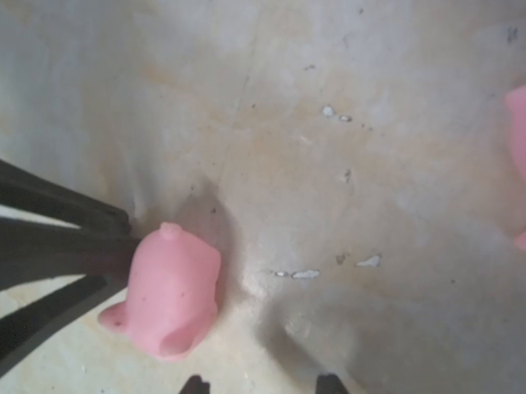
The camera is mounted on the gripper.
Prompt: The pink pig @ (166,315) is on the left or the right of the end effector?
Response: left

